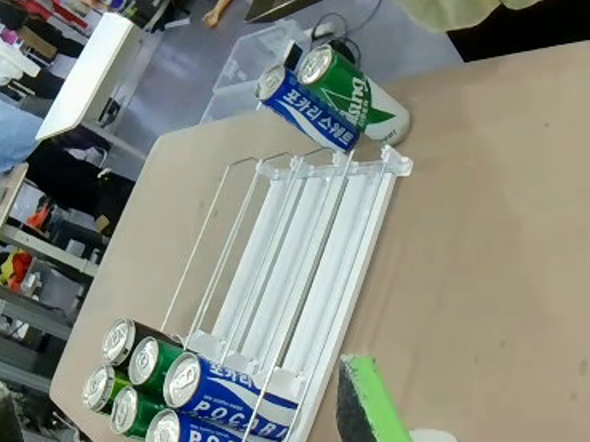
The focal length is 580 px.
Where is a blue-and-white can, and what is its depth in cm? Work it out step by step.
Position in the image: (279, 92)
Edge pixels: (263, 76), (349, 149)
Apparent size = √((349 - 263)² + (149 - 76)²) = 113 px
True size ≈ 13.5 cm
Depth = focal length × true size / apparent size = 580 × 13.5 / 113 = 69.3 cm
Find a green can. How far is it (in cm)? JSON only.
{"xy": [133, 412], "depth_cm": 55.3}
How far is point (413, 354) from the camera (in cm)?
49.5
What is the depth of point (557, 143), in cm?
45.8
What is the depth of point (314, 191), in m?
0.70
